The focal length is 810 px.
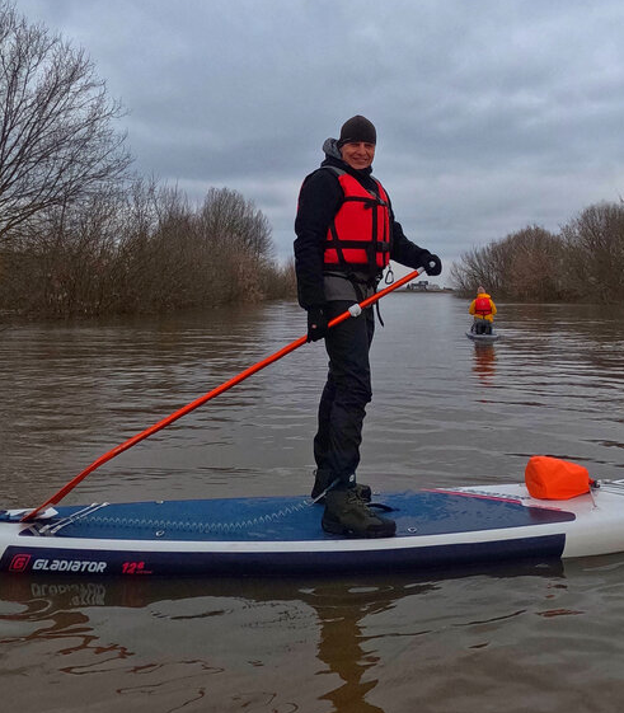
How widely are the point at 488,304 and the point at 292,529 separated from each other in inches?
646

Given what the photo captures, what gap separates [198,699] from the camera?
3243mm

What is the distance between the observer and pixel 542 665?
3530 mm

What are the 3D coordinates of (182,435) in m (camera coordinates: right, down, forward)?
(-1.33, 0.76, 8.62)

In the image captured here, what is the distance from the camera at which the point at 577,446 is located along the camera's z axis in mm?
7897

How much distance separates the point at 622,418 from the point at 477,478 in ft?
11.8

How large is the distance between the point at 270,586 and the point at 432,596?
82 centimetres

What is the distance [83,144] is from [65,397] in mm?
17508

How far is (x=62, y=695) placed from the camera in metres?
3.25

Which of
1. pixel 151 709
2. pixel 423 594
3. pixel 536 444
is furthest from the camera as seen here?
pixel 536 444

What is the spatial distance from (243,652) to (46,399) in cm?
783

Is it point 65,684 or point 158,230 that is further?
point 158,230

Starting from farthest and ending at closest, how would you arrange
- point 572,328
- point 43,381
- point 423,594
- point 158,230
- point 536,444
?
point 158,230 > point 572,328 > point 43,381 > point 536,444 > point 423,594

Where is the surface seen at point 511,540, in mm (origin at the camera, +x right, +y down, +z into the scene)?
(1065, 946, 4634)

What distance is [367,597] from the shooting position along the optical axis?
14.1 ft

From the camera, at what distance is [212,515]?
4.95 meters

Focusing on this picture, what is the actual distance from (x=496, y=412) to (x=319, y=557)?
5.96 meters

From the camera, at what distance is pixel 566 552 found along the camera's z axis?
4.71 m

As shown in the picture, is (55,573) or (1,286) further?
(1,286)

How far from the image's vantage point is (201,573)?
4.45 m

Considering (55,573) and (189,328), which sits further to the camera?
(189,328)

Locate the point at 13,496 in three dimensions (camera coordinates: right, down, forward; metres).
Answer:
(-2.09, 0.94, 5.96)

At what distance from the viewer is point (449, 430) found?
29.0 ft
